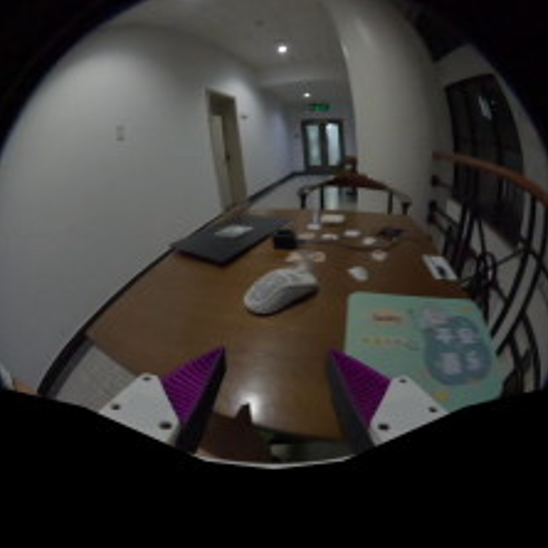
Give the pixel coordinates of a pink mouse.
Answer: I can't find the pink mouse in this picture.
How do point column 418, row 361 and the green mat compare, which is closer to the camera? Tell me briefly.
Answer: Pretty sure it's point column 418, row 361.
